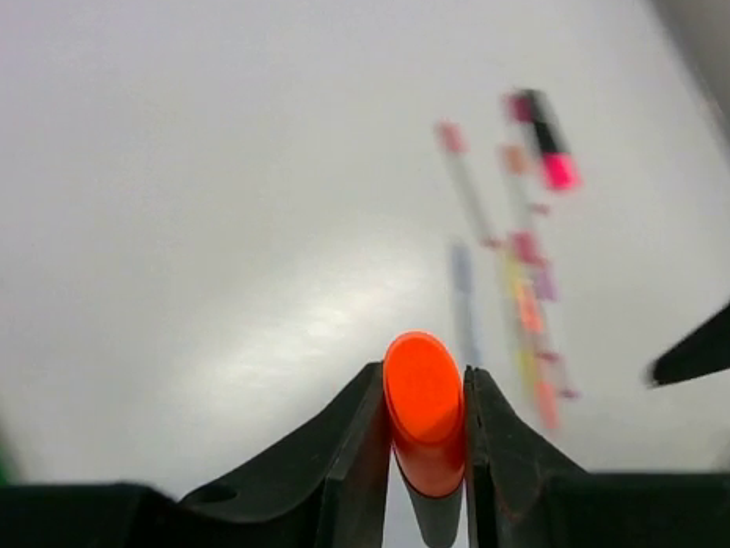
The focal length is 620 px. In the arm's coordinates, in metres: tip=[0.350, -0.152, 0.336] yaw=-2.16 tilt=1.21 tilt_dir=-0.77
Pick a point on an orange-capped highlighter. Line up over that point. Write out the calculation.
Orange-capped highlighter: pixel (423, 385)
Spot straight below the gripper: (423, 380)
Gap right in the image ~ -0.007 m
Gap up in the image ~ -0.005 m
Image right, in the arm's axes = (cos(yaw), sin(yaw)) = (cos(-2.16), sin(-2.16)) = (-0.556, -0.831)
Image up, in the arm's axes = (-sin(yaw), cos(yaw)) = (0.831, -0.556)
Move = gap right * image right + gap up * image up = -0.007 * (-0.556, -0.831) + (-0.005) * (0.831, -0.556) = (0.000, 0.009) m
New position = tip + move = (0.350, -0.152) + (0.000, 0.009) = (0.350, -0.143) m
Distance to move = sqrt(0.000**2 + 0.009**2) = 0.009 m
Lined up before the move (within 0.02 m)? 0.009 < 0.02, so yes
